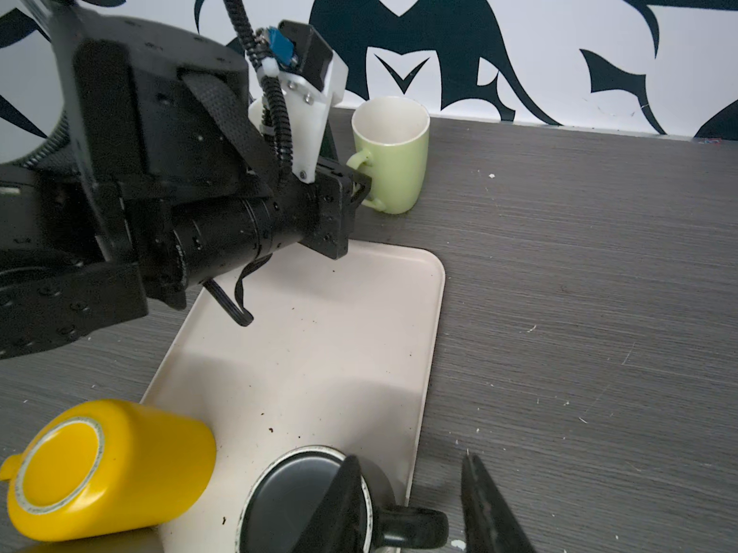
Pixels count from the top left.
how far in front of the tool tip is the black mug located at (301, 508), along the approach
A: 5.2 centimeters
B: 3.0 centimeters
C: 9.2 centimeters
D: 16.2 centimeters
A
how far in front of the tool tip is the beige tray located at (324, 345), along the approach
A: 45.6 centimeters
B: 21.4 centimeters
B
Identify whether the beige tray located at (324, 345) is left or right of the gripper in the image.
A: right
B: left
B
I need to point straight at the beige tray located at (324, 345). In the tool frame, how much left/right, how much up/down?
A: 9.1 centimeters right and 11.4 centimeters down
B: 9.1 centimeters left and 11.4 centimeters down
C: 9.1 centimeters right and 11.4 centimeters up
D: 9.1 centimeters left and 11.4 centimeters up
B
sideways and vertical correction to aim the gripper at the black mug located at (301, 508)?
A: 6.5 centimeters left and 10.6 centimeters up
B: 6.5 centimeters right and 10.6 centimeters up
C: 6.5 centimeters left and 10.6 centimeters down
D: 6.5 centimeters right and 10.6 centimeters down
C
